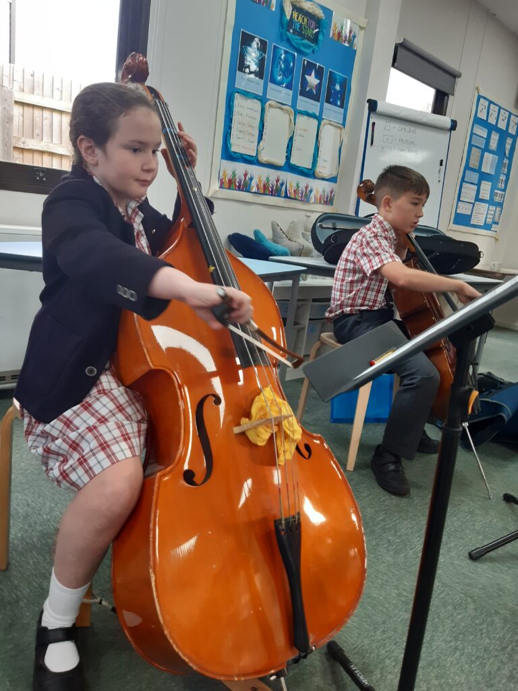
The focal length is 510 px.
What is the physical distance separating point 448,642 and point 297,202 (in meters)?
2.77

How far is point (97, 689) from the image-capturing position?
893 millimetres

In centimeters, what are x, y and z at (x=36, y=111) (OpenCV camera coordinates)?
(-102, -107, 235)

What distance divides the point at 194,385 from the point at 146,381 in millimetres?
93

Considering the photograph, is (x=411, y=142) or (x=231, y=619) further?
(x=411, y=142)

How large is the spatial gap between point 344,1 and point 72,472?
345 centimetres

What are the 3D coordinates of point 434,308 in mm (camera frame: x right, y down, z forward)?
(630, -132, 1843)

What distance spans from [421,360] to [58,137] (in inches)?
76.7

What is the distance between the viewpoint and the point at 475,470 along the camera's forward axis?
2008mm

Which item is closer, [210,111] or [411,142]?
[210,111]

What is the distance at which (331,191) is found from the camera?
11.7 ft

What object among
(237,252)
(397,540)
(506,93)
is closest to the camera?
(397,540)

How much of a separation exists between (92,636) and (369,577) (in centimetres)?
67

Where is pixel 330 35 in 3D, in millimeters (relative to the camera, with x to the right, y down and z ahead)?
(444, -1917, 3166)

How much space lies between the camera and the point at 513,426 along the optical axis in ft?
7.35

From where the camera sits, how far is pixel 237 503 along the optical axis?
755 mm

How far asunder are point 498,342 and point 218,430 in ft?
14.1

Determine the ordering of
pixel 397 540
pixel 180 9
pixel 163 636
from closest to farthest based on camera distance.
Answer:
pixel 163 636
pixel 397 540
pixel 180 9

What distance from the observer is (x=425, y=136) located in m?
3.92

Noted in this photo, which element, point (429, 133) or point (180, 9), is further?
point (429, 133)

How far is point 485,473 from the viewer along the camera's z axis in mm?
1994

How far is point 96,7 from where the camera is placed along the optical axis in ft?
7.65

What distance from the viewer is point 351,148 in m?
3.53
